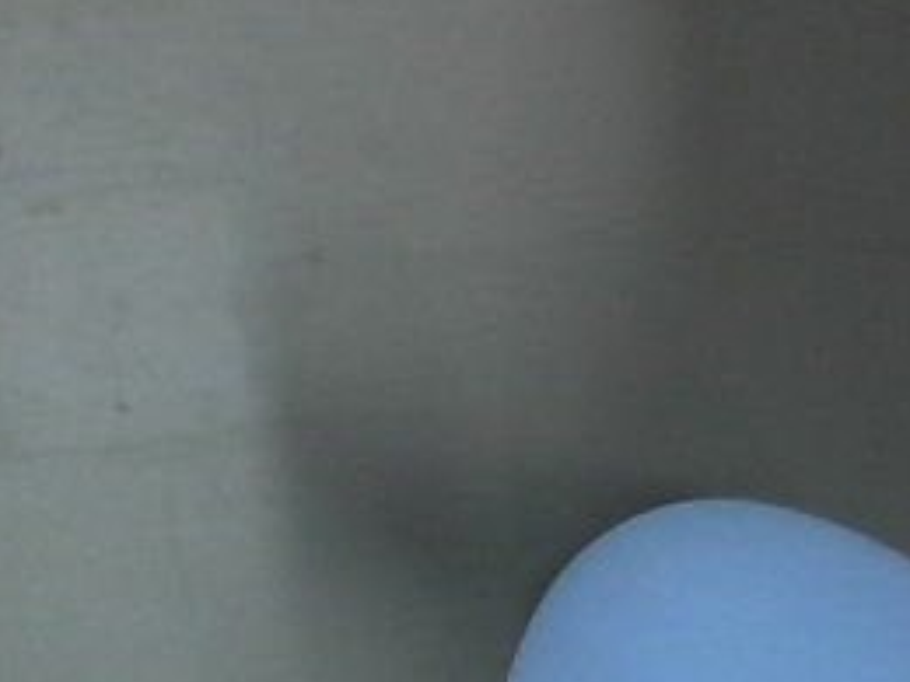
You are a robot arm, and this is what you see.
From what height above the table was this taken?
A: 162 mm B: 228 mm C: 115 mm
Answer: B
